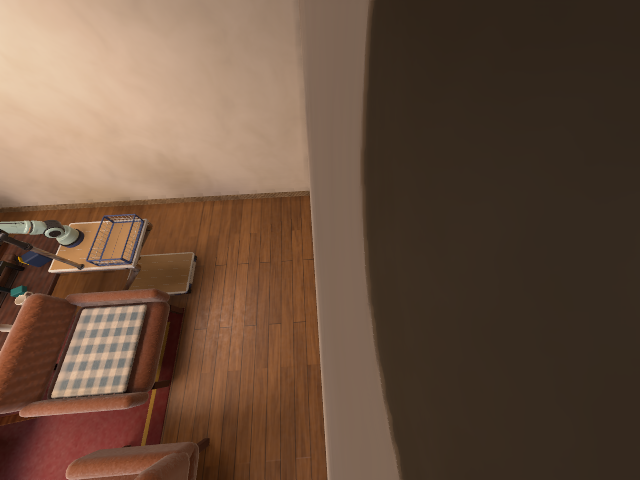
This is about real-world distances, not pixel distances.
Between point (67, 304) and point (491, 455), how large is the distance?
3240mm

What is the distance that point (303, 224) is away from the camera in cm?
327.5

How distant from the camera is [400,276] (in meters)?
0.424

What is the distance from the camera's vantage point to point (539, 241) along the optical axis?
16.0 centimetres

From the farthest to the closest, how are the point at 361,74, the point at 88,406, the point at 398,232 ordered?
the point at 88,406, the point at 398,232, the point at 361,74

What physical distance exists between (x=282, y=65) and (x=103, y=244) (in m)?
2.175

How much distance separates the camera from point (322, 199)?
79 millimetres

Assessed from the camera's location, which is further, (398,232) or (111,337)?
(111,337)

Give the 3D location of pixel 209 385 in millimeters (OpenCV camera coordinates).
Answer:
(-1140, 1501, 2428)

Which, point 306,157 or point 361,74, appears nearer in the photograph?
point 361,74

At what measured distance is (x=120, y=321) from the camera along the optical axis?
220.0cm

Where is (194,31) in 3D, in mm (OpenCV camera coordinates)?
(-909, -1511, 1705)

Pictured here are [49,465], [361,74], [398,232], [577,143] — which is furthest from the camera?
[49,465]

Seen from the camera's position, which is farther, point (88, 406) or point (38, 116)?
point (38, 116)

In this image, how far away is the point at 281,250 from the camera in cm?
310.1

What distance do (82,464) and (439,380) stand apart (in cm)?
272.7

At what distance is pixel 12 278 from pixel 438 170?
3.552 metres

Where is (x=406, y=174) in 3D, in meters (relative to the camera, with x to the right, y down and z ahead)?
(0.136, -0.103, 0.371)

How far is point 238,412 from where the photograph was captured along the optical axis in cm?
232.8

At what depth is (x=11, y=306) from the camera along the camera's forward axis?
2.074 metres

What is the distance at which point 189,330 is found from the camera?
2.663 metres

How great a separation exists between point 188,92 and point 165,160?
997 millimetres

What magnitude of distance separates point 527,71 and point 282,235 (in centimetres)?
310.7
